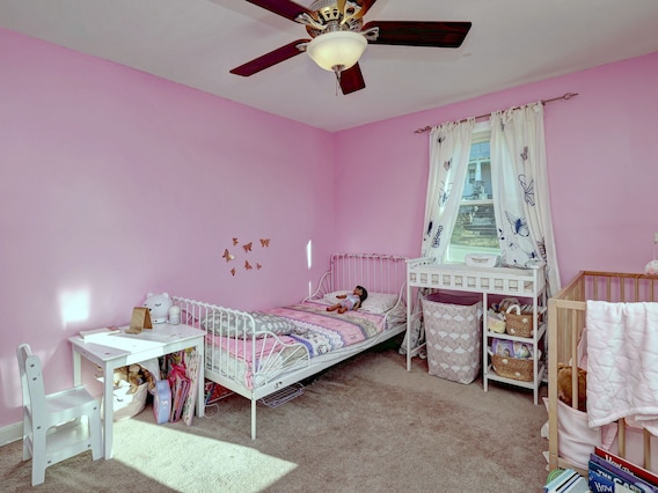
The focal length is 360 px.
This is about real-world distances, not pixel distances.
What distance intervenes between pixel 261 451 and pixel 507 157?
9.84ft

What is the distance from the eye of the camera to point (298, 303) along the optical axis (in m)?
4.11

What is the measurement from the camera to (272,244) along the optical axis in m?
3.84

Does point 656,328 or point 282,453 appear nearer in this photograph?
point 656,328

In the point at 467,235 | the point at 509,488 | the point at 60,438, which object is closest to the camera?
the point at 509,488

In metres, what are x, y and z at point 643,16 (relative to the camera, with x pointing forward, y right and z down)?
(2.05, 1.85, -1.35)

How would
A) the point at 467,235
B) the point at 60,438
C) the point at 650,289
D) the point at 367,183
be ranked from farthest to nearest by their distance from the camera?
the point at 367,183, the point at 467,235, the point at 650,289, the point at 60,438

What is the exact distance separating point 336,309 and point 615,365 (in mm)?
2450

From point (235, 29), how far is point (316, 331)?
2.21 m

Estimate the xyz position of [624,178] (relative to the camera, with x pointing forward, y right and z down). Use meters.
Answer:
(2.65, 2.25, -0.51)

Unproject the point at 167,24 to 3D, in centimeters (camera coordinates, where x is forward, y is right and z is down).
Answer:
(219, -96, -132)

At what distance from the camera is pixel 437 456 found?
2040 millimetres

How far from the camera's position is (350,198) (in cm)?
442

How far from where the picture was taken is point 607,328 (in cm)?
151

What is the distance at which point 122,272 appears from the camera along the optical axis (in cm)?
276

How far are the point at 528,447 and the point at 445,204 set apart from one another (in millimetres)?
2113

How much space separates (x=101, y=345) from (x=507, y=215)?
3254 millimetres

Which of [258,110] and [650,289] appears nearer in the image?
[650,289]

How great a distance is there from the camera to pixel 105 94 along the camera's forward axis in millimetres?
2666

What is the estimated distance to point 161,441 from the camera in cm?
228

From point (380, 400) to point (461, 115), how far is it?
8.91 feet

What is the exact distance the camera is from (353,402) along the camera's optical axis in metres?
2.72

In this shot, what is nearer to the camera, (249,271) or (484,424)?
(484,424)
